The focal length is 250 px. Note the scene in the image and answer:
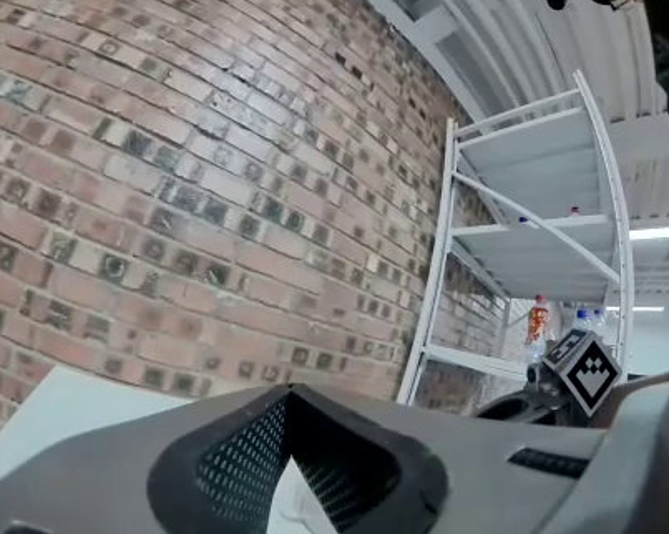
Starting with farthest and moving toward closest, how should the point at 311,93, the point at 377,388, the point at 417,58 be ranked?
the point at 417,58
the point at 377,388
the point at 311,93

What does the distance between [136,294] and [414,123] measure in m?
1.110

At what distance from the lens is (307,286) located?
0.626 m

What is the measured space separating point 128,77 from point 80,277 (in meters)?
0.442

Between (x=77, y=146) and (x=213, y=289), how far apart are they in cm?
41.0

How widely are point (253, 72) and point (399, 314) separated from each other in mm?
857

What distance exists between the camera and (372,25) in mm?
832

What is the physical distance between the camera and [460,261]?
3.672 ft

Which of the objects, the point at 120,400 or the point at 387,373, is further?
the point at 387,373

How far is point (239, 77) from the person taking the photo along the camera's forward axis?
0.501 meters

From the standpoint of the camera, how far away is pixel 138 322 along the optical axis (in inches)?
15.25

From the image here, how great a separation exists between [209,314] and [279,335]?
0.576 ft

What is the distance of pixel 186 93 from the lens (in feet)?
1.396

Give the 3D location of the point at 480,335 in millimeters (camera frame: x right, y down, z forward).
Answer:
(836, 393, 1349)

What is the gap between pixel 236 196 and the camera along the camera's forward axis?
0.509 m

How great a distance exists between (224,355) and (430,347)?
65.6 cm

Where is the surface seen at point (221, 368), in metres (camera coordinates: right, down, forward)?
(-0.239, 0.227, 0.491)

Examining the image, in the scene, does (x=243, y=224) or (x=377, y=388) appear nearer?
(x=243, y=224)

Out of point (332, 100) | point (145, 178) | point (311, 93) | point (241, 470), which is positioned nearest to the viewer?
point (241, 470)

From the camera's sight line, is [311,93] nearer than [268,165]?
No

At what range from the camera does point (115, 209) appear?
0.356 metres

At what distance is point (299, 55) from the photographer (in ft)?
1.996

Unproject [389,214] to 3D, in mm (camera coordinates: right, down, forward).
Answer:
(183, -171, 819)
